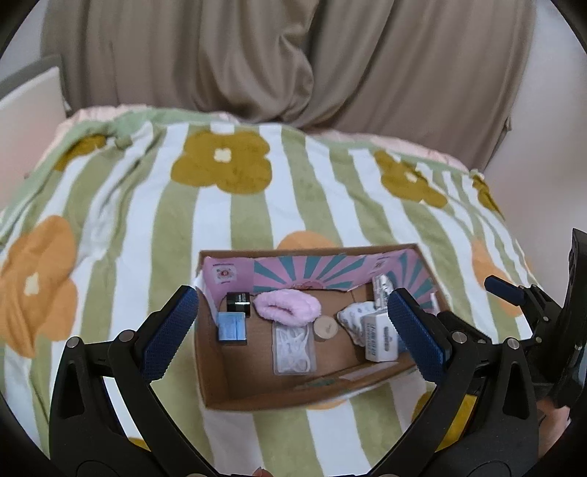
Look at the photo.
**Question:** Kindly provide the distance between the round beige lid near (325, 327) and the cardboard box near (211, 367). Answer in cm. Round it.
**Answer:** 16

**Question:** Is the point at (129, 327) in front of the cardboard box near (211, 367), as seen from the camera? Reply YES or NO.
**Answer:** NO

**Question:** Say which is nearer to the lens: the round beige lid near (325, 327) or the beige curtain near (294, 62).
**Answer:** round beige lid

**Question:** Does the black jar near (239, 302) or the point at (214, 157) sit farther from the camera?
**Answer:** point at (214, 157)

**Question:** How far would I have to move to get from the black jar near (239, 302) to the small blue box near (232, 327) in a straight line (cm)? Round it.
**Answer:** 4

**Question:** quick q: the point at (434, 94) under 200 centimeters from the cam? Reply YES or NO.
**Answer:** YES

**Question:** In terms of distance from the camera, by what margin does the point at (190, 159) exceed the small blue box near (232, 327) (cm)? Round it.
**Answer:** 25

**Question:** So how much further back is the point at (273, 164) than the point at (109, 292), then (cm)? Round it.
**Answer:** 28

